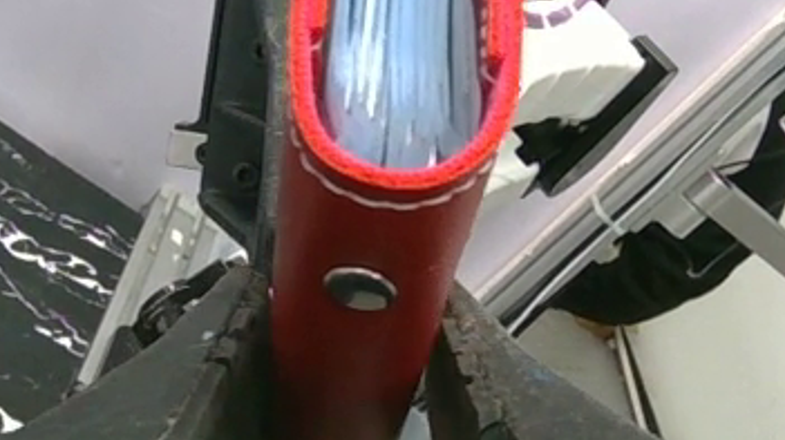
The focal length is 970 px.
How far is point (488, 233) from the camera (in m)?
0.86
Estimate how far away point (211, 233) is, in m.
0.85
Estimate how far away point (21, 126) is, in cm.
79.0
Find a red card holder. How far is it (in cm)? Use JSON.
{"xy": [372, 222], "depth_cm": 8.4}
